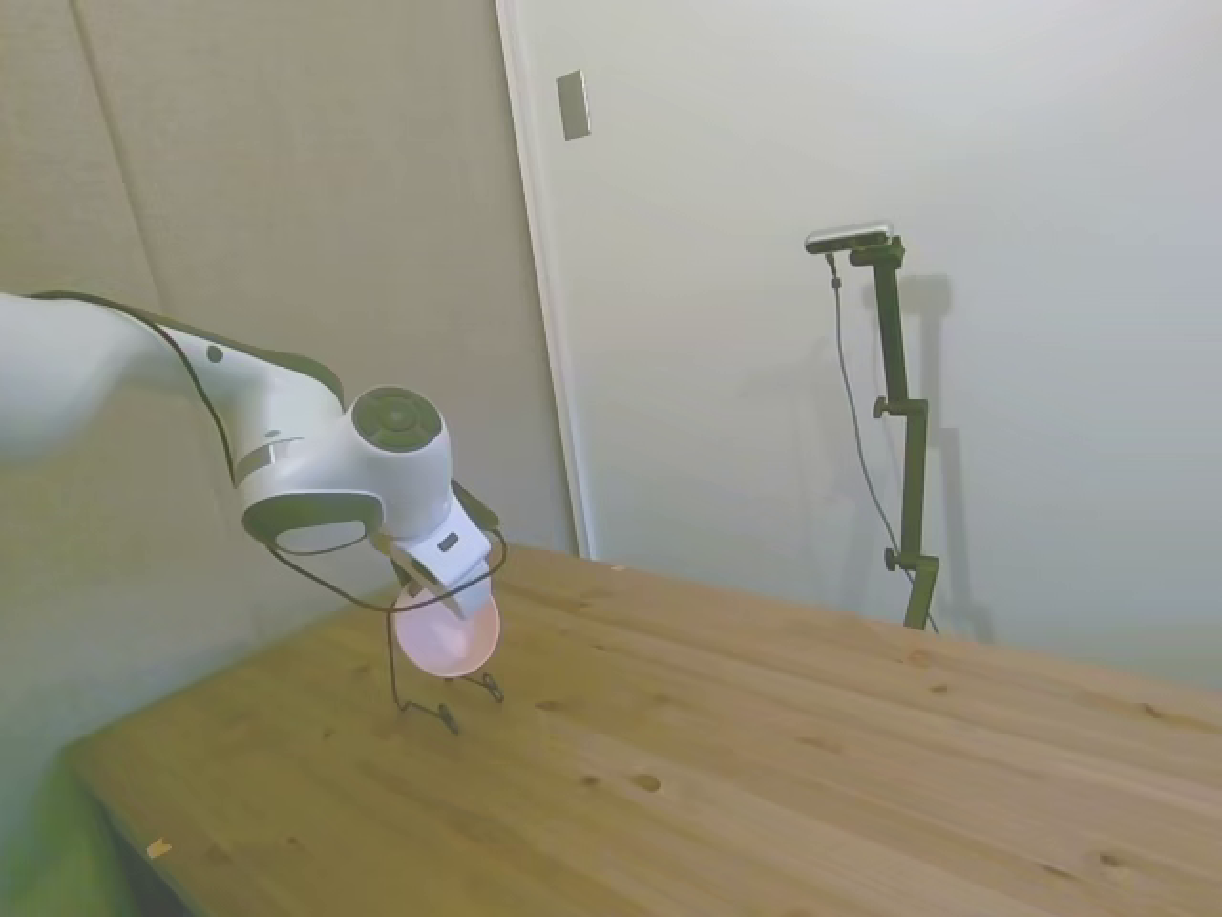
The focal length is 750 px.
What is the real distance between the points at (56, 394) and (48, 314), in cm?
5.7
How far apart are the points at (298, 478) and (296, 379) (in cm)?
10.6
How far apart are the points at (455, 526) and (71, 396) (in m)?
0.339
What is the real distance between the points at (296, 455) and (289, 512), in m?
0.047
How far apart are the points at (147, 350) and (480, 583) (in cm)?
35.1
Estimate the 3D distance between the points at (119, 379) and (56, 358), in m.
0.061
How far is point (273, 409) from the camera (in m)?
0.631
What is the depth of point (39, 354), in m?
0.437
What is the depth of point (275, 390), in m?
0.640
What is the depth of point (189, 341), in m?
0.582
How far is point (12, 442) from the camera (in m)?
0.435
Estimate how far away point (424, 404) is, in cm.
63.1
